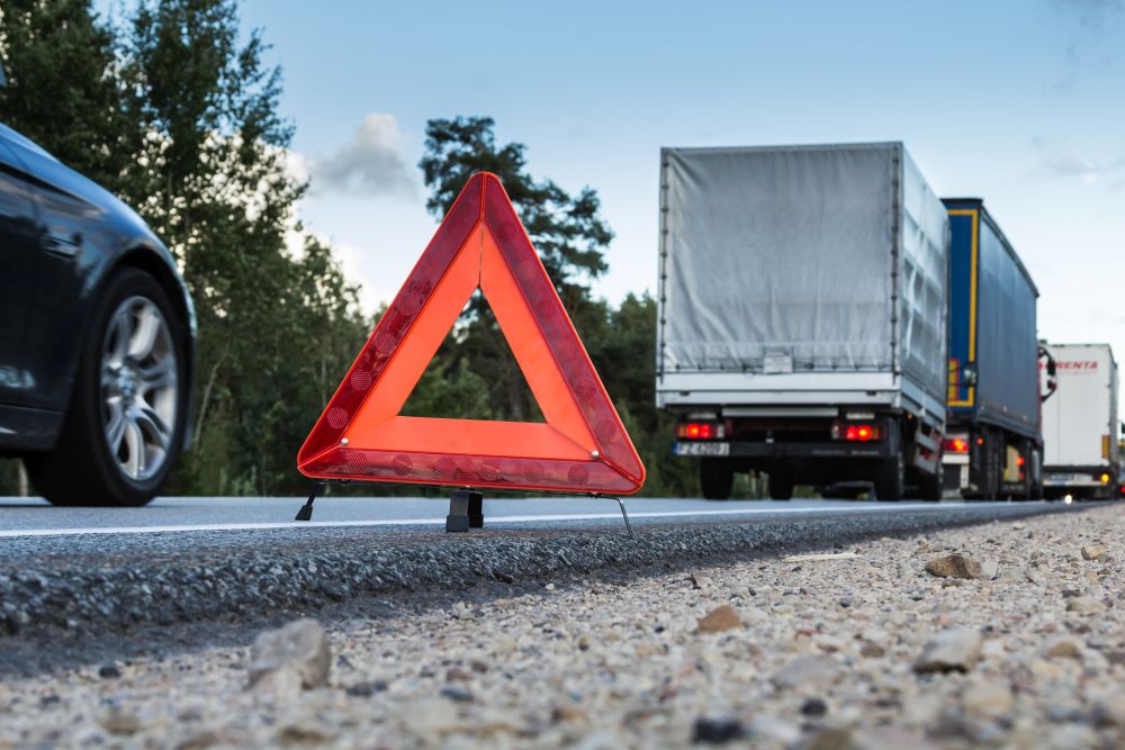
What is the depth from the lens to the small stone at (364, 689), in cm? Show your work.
Edge pixels: (345, 690), (388, 687)
Real size parallel to the image plane ≈ 7.1 cm
Size in the image = √((388 − 345)² + (690 − 687)²) = 43 px
Focal length ≈ 1370 px
Distance = focal length × real size ÷ size in the image = 1370 × 7.1 ÷ 43 = 226.2 cm
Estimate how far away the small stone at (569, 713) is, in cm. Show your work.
Edge pixels: (550, 715), (586, 713)
Real size parallel to the image plane ≈ 5.2 cm
Size in the image = √((586 − 550)² + (715 − 713)²) = 36 px
Distance = focal length × real size ÷ size in the image = 1370 × 5.2 ÷ 36 = 197.9 cm
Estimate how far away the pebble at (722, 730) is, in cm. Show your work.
Edge pixels: (691, 729), (747, 731)
Real size parallel to the image plane ≈ 7.4 cm
Size in the image = √((747 − 691)² + (731 − 729)²) = 56 px
Distance = focal length × real size ÷ size in the image = 1370 × 7.4 ÷ 56 = 181.0 cm
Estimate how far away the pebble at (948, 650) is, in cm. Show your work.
Edge pixels: (917, 657), (981, 654)
Real size parallel to the image plane ≈ 10.9 cm
Size in the image = √((981 − 917)² + (657 − 654)²) = 64 px
Distance = focal length × real size ÷ size in the image = 1370 × 10.9 ÷ 64 = 233.3 cm
